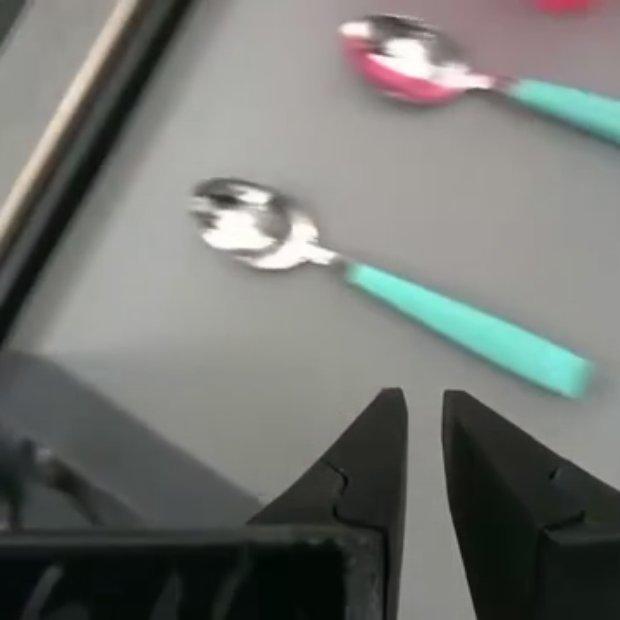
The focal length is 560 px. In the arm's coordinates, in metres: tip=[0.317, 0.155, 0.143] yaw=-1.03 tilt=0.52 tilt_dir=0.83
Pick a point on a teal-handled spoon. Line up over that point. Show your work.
Teal-handled spoon: pixel (405, 57)
Where the gripper would land: (448, 404)
Error right in the image ≈ -0.016 m
Error up in the image ≈ 0.156 m
Image right, in the arm's axes = (cos(yaw), sin(yaw)) = (cos(-1.03), sin(-1.03)) = (0.515, -0.857)
Image up, in the arm's axes = (-sin(yaw), cos(yaw)) = (0.857, 0.515)
Move = error right × image right + error up × image up = -0.016 × (0.515, -0.857) + 0.156 × (0.857, 0.515) = (0.125, 0.094) m
Target = tip + move = (0.317, 0.155) + (0.125, 0.094) = (0.442, 0.249) m
Length of the move = √(0.125² + 0.094²) = 0.156 m
Lined up already (within 0.02 m)? 0.156 ≥ 0.02, so no
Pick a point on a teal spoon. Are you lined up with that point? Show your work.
Teal spoon: pixel (252, 223)
Where the gripper would land: (448, 404)
Error right in the image ≈ -0.086 m
Error up in the image ≈ 0.082 m
Image right, in the arm's axes = (cos(yaw), sin(yaw)) = (cos(-1.03), sin(-1.03)) = (0.515, -0.857)
Image up, in the arm's axes = (-sin(yaw), cos(yaw)) = (0.857, 0.515)
Move = error right × image right + error up × image up = -0.086 × (0.515, -0.857) + 0.082 × (0.857, 0.515) = (0.026, 0.116) m
Target = tip + move = (0.317, 0.155) + (0.026, 0.116) = (0.343, 0.271) m
Length of the move = √(0.026² + 0.116²) = 0.119 m
Lined up (within 0.02 m)? 0.119 ≥ 0.02, so no
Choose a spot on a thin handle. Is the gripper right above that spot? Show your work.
Thin handle: pixel (515, 350)
Where the gripper would land: (448, 404)
Error right in the image ≈ 0.029 m
Error up in the image ≈ 0.023 m
Image right, in the arm's axes = (cos(yaw), sin(yaw)) = (cos(-1.03), sin(-1.03)) = (0.515, -0.857)
Image up, in the arm's axes = (-sin(yaw), cos(yaw)) = (0.857, 0.515)
Move = error right × image right + error up × image up = 0.029 × (0.515, -0.857) + 0.023 × (0.857, 0.515) = (0.035, -0.013) m
Target = tip + move = (0.317, 0.155) + (0.035, -0.013) = (0.352, 0.142) m
Length of the move = √(0.035² + (-0.013)²) = 0.037 m
Lined up (within 0.02 m)? 0.037 ≥ 0.02, so no
